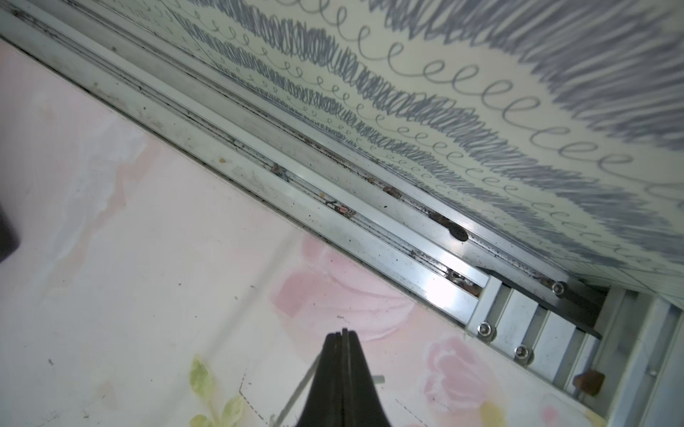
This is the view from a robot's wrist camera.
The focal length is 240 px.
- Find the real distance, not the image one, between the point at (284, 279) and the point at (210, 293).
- 5.5 centimetres
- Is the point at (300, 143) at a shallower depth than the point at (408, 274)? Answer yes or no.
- no
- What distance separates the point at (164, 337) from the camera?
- 17.2 centimetres
